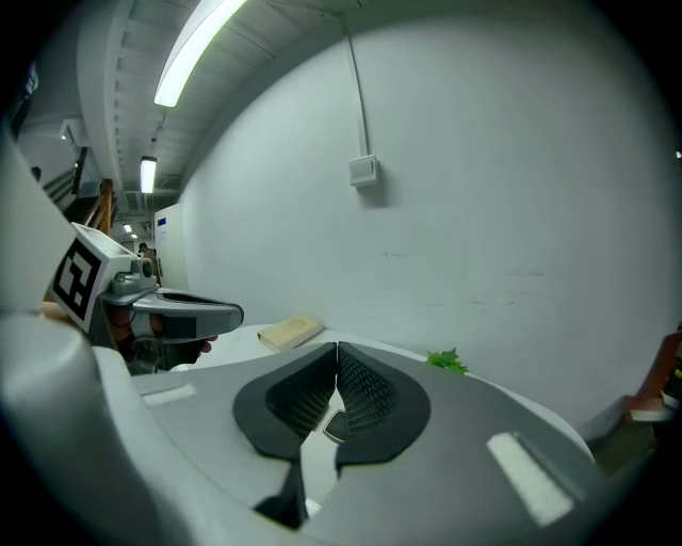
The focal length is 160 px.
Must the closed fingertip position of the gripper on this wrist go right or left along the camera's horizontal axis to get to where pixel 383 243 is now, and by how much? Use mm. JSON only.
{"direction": "right", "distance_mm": 137}

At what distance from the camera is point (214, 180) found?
1082 millimetres

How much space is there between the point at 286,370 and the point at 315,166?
672 mm

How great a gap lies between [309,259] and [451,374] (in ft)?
2.043

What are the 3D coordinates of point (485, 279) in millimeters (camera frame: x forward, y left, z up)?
(365, -403, -36)

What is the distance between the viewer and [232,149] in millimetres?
886

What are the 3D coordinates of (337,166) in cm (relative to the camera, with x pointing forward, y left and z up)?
(52.8, 1.6, 36.1)

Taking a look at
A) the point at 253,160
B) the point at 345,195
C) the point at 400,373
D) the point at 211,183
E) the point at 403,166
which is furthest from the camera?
the point at 211,183

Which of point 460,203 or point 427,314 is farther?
point 427,314

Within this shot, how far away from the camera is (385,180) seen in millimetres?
460

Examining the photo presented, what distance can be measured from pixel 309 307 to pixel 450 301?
0.543m

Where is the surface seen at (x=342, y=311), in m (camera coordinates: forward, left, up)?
(0.609, -0.003, -0.173)

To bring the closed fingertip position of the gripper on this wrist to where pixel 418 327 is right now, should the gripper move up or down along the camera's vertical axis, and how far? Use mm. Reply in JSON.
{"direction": "down", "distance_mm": 144}

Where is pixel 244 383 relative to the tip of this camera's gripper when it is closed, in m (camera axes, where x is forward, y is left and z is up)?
(-0.052, 0.035, 0.003)

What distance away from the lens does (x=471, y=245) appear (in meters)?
0.373

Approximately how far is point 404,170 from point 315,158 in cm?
34.9

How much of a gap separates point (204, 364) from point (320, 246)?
0.599m

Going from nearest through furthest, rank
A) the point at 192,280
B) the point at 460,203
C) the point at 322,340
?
the point at 460,203, the point at 322,340, the point at 192,280

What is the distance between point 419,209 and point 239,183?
1050mm

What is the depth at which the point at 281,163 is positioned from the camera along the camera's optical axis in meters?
0.655

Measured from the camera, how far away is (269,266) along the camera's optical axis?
0.794m

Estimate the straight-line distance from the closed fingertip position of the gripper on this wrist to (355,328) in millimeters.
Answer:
523

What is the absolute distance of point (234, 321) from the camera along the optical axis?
12.4 cm

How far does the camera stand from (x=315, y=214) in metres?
0.602

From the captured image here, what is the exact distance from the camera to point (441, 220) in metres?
0.404

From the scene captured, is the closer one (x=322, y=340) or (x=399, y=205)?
(x=399, y=205)

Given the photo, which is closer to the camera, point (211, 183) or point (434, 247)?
point (434, 247)
